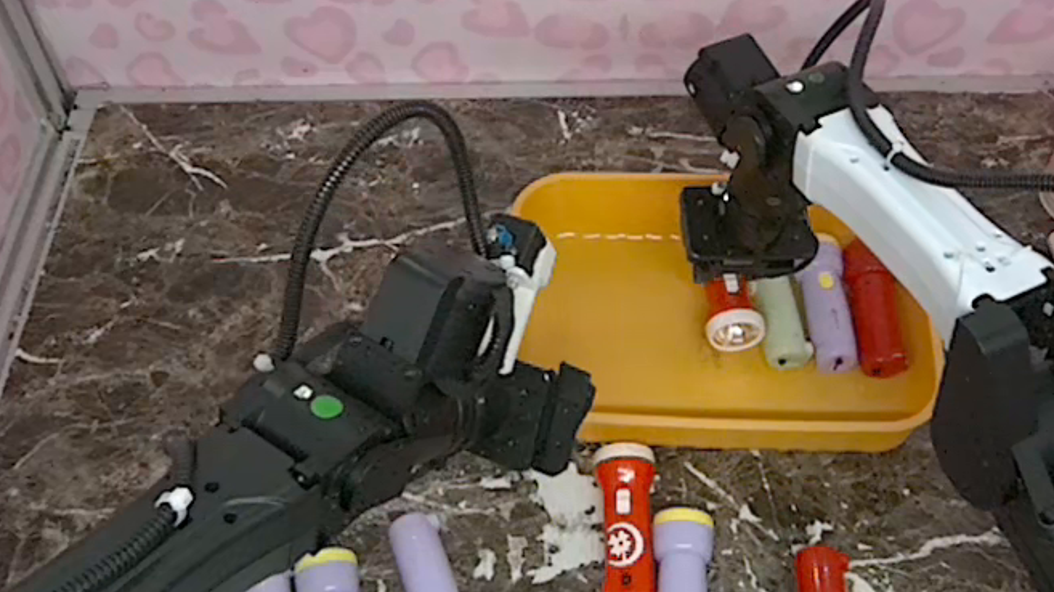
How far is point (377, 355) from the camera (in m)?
0.626
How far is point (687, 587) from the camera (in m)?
0.870
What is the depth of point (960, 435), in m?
0.682
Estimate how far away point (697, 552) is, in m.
0.885
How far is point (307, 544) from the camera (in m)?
0.570
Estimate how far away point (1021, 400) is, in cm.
64.9
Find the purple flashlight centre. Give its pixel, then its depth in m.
(682, 536), 0.894 m
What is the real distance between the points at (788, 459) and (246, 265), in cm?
51.4
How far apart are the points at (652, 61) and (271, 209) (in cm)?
41.2
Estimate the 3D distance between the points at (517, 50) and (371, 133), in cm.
62.8
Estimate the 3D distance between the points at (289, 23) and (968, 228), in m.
0.743
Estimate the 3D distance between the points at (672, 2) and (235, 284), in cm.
49.7
